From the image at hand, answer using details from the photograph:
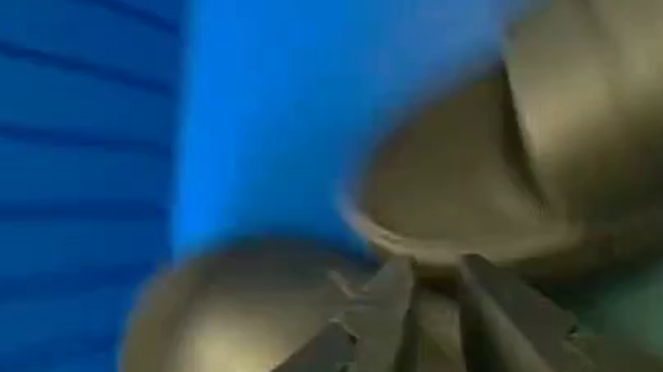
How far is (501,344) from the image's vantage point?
0.07 m

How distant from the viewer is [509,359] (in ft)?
0.23

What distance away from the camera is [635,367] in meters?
0.06

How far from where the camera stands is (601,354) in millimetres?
61

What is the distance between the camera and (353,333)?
70 mm

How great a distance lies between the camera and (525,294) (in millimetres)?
82

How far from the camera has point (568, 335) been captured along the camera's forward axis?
0.07 m

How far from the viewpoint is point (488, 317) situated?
0.08m

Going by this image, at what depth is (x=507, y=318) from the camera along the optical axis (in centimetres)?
7.3
